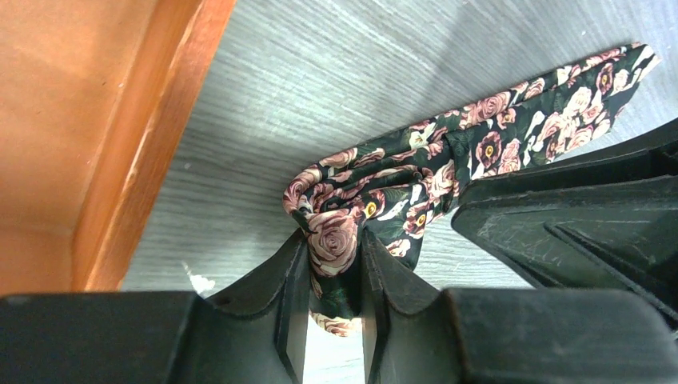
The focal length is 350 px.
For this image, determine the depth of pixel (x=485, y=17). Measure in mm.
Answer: Its depth is about 175 mm.
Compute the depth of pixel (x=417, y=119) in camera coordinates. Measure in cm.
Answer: 17.7 cm from the camera.
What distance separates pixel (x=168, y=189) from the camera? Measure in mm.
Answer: It's about 121 mm away.
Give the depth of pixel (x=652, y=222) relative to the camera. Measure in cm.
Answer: Close to 11.7 cm.
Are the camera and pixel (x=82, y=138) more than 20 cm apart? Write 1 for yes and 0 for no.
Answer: 0
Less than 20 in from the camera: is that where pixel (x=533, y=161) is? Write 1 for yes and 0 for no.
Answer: 1
